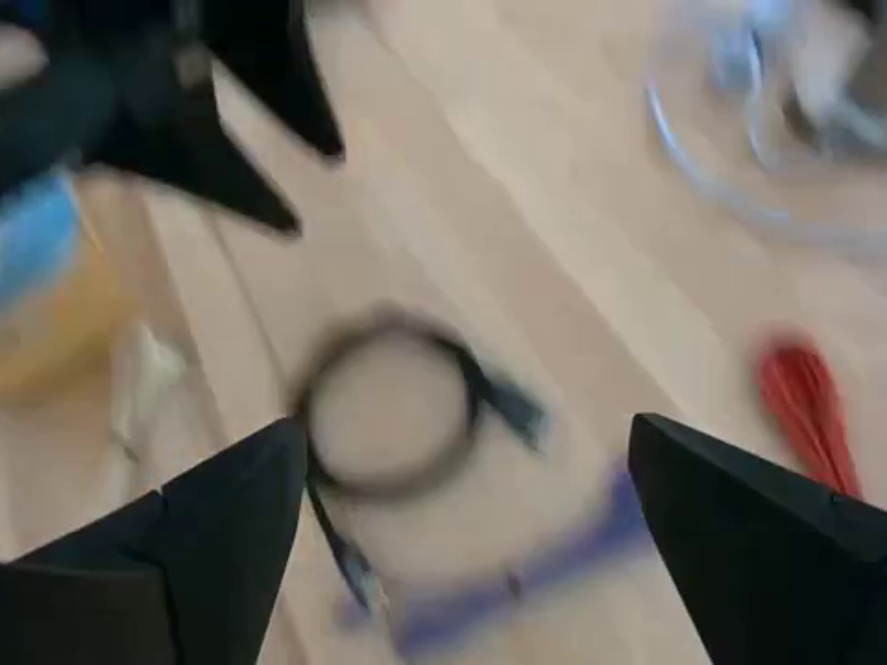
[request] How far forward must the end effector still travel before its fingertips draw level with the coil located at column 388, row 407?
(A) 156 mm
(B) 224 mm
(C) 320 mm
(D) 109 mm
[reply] (B)
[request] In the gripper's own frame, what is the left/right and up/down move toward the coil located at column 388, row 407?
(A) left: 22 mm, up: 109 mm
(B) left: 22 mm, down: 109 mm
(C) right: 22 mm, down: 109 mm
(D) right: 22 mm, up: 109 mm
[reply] (B)
